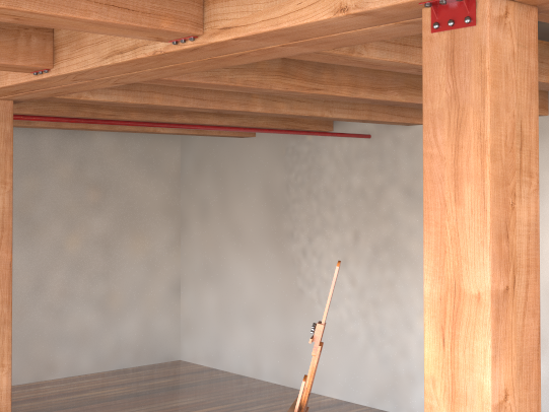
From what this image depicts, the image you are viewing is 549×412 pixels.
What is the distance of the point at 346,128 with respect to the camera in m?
10.4

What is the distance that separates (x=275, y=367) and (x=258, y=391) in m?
0.51

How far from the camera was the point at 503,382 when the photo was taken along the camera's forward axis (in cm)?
300

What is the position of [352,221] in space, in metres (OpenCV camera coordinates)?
(0.90, 0.18, 10.31)

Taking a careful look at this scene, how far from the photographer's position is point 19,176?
11484 millimetres

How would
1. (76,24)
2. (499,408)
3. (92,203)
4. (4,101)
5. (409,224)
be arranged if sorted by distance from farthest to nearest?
1. (92,203)
2. (409,224)
3. (4,101)
4. (76,24)
5. (499,408)

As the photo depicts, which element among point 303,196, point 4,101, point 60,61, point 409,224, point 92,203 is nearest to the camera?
point 60,61

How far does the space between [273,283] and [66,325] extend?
2.80 m

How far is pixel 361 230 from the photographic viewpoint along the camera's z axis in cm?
1020

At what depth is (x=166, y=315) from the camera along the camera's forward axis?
12906 millimetres

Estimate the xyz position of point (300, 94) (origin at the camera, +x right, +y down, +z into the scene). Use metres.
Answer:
(0.19, -0.81, 6.49)

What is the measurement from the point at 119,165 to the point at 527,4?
9.77 meters

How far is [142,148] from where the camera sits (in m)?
12.6

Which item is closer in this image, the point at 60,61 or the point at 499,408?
the point at 499,408

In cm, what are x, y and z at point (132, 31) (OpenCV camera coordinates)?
(-62, -76, 392)

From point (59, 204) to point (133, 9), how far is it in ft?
27.6

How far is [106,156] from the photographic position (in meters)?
12.2

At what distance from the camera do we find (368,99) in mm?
6844

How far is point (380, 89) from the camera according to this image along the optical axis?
6.82 meters

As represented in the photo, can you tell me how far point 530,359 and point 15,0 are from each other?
7.58 feet

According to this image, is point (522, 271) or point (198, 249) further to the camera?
point (198, 249)

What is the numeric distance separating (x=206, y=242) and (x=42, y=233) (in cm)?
221
